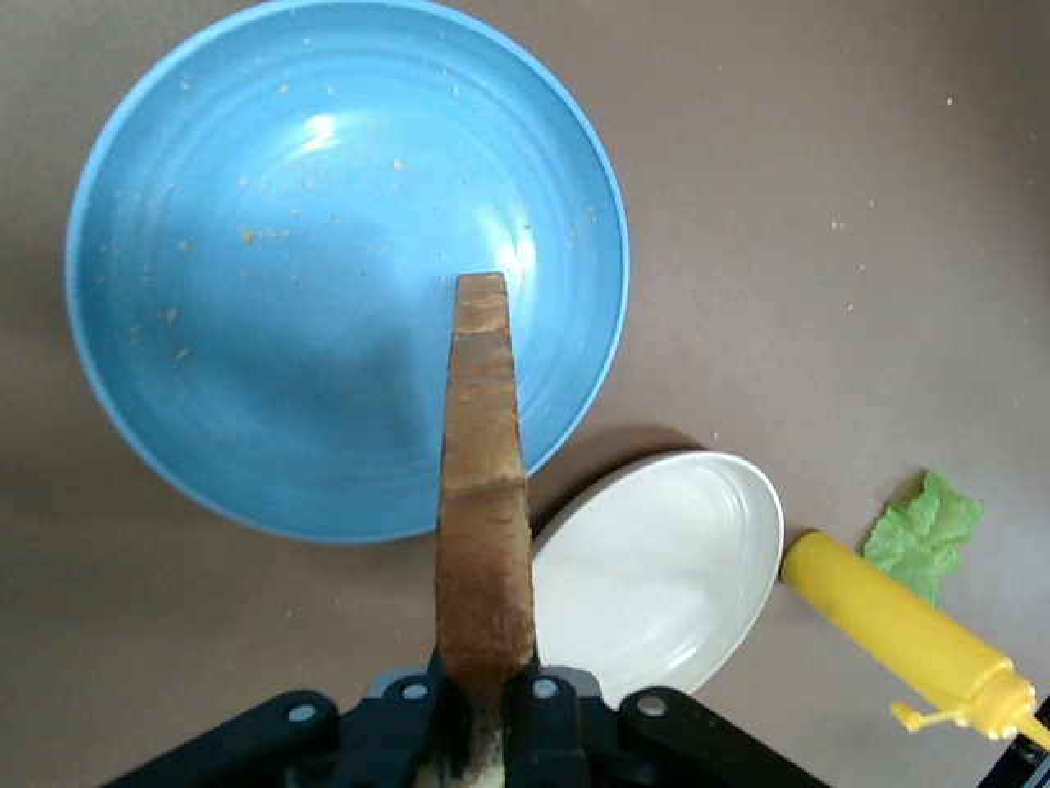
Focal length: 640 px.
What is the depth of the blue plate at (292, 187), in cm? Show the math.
Actual size ≈ 18.0 cm
Opposite edges: (68, 270), (627, 270)
Size in pixels = 627 − 68 = 559 px
Distance = focal length × actual size ÷ size in pixels = 640 × 18.0 ÷ 559 = 20.6 cm
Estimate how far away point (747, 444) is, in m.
0.394
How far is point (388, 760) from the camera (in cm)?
9.0
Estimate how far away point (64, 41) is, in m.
0.184
